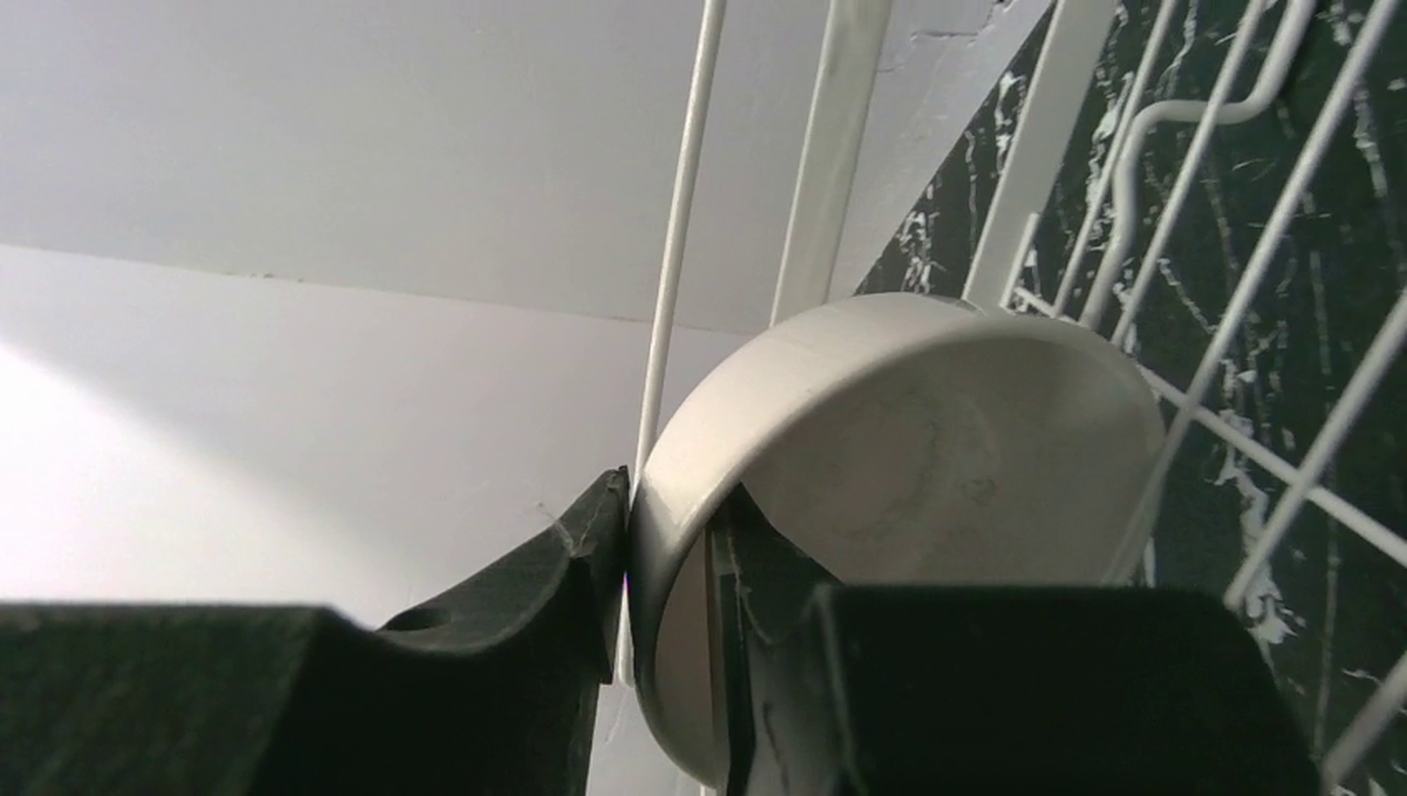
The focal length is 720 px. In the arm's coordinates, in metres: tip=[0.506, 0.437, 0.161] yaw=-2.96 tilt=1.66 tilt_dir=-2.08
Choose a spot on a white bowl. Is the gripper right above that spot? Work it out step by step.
White bowl: at (929, 448)
Spot straight below the gripper: (1289, 564)
Offset right in the picture: about 0.012 m (as if seen from straight overhead; perspective puts the point's pixel left of the landing spot)
Offset up in the picture: about 0.017 m
Picture right, in the arm's axes = (cos(yaw), sin(yaw)) = (cos(-2.96), sin(-2.96)) = (-0.984, -0.181)
Picture up, in the arm's axes = (-sin(yaw), cos(yaw)) = (0.181, -0.984)
Move = offset right * picture right + offset up * picture up = 0.012 * (-0.984, -0.181) + 0.017 * (0.181, -0.984) = (-0.009, -0.019) m
New position = tip + move = (0.506, 0.437) + (-0.009, -0.019) = (0.497, 0.418) m
Length of the move = sqrt((-0.009)^2 + (-0.019)^2) = 0.021 m
Lined up (within 0.02 m)? 0.021 >= 0.02, so no
